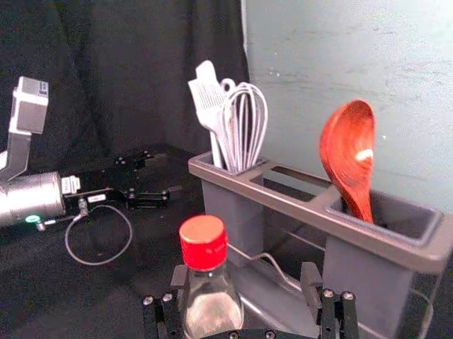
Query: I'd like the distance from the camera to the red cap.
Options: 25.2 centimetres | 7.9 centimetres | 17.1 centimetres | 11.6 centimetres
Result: 17.1 centimetres
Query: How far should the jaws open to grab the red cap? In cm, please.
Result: 3.0 centimetres
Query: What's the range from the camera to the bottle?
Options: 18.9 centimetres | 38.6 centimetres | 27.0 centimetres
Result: 18.9 centimetres
